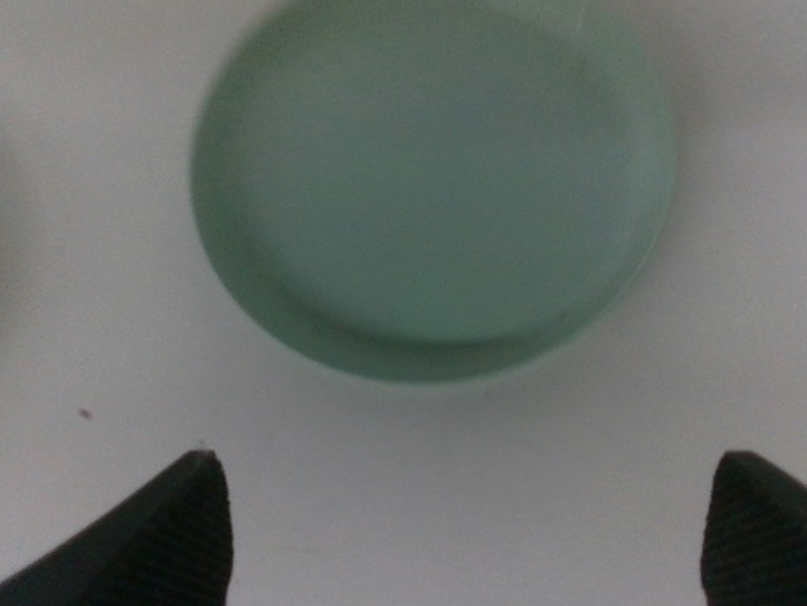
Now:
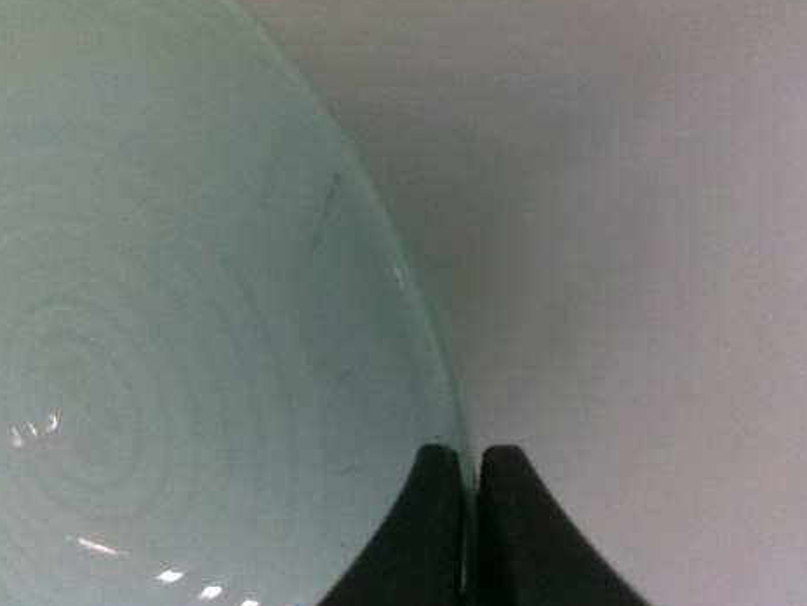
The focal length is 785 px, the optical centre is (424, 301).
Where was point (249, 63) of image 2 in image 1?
out of view
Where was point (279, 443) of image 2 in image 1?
[441, 152]
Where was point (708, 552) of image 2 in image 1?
[702, 255]
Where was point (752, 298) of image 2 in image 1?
[740, 109]
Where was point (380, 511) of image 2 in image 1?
on the gripper
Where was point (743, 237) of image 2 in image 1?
[738, 76]
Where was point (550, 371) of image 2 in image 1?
[616, 136]
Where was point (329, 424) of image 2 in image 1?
[475, 145]
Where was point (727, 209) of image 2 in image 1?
[730, 61]
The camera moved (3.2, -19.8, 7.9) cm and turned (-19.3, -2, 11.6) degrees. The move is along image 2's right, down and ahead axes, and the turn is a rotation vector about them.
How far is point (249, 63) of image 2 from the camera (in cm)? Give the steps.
Same point in image 1: out of view, so can't triangulate
Depth by eye ≈ 19.2 cm
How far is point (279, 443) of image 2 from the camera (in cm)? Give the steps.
Same point in image 1: (441, 152)
Lens distortion: small
With the camera's turn undone = (441, 152) rotated by (19.3, 2, -11.6) degrees = (409, -155)
Parallax in y = -155 - 443 = -598 px
Pixels from centre = -155 - 301 = -456 px
Depth = (focal length · move down - pixels from centre · move ahead) / parallax = (785 · (-19.8) - (-456) · 7.9) / (-598) = (-15543 - (-3602.4)) / (-598) = -11940.6 / (-598) = 20.0 cm
